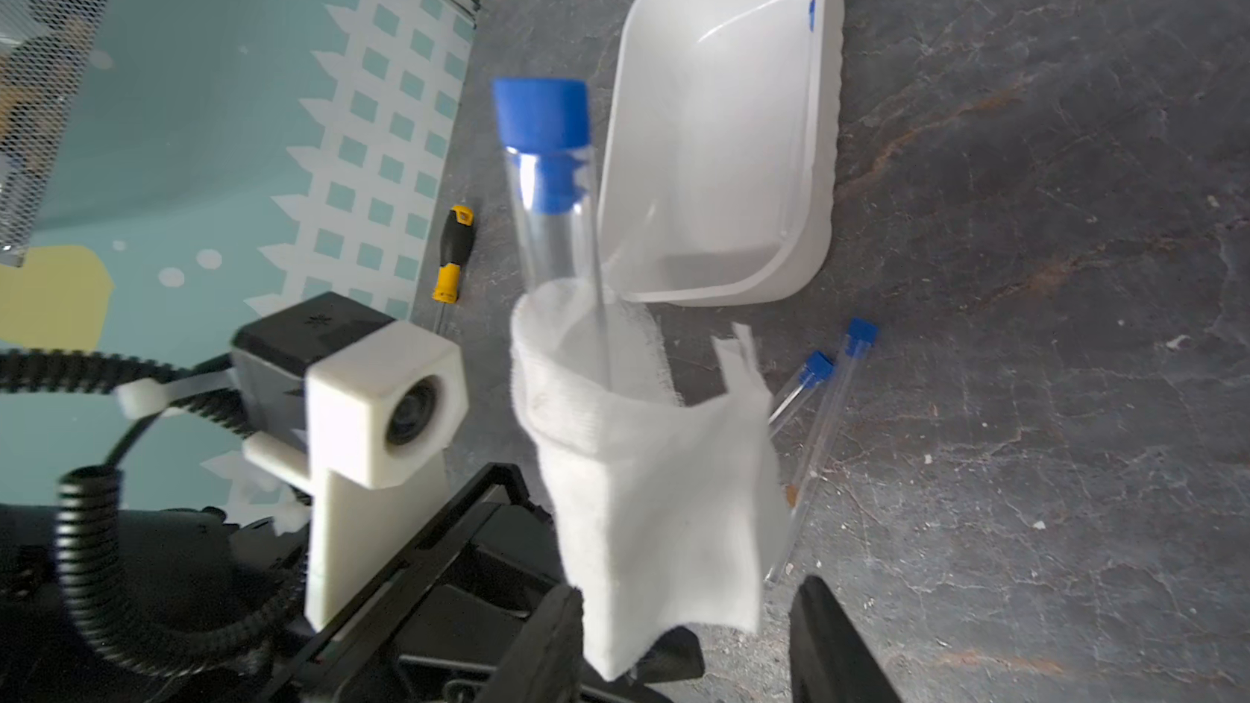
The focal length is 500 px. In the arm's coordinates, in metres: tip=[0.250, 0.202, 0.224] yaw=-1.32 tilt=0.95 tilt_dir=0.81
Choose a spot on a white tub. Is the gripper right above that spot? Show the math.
White tub: pixel (718, 168)
Where the gripper would land: (754, 603)
Error right in the image ≈ -0.116 m
Error up in the image ≈ 0.253 m
Image right, in the arm's axes = (cos(yaw), sin(yaw)) = (cos(-1.32), sin(-1.32)) = (0.248, -0.969)
Image up, in the arm's axes = (-sin(yaw), cos(yaw)) = (0.969, 0.248)
Move = error right × image right + error up × image up = -0.116 × (0.248, -0.969) + 0.253 × (0.969, 0.248) = (0.216, 0.175) m
Goal = tip + move = (0.250, 0.202) + (0.216, 0.175) = (0.466, 0.377) m
Distance to move = √(0.216² + 0.175²) = 0.278 m
Lined up (within 0.02 m)? 0.278 ≥ 0.02, so no
